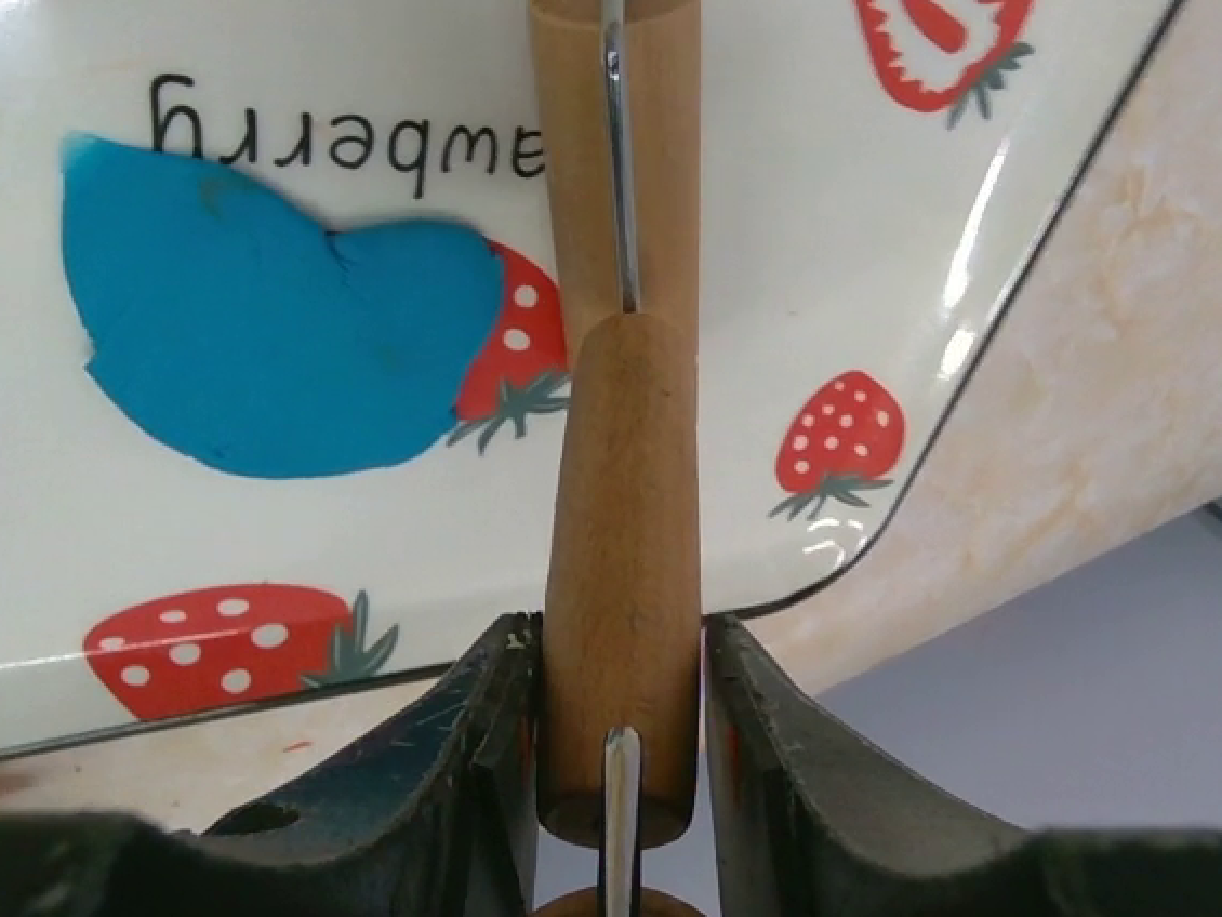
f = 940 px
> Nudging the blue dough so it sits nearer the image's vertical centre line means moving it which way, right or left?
right
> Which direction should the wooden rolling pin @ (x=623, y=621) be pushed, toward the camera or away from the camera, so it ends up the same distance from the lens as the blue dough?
away from the camera
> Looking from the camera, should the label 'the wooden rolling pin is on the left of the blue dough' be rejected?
yes
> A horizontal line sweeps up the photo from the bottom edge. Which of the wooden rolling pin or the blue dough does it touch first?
the wooden rolling pin
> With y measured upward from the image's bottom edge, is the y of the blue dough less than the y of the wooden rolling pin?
no
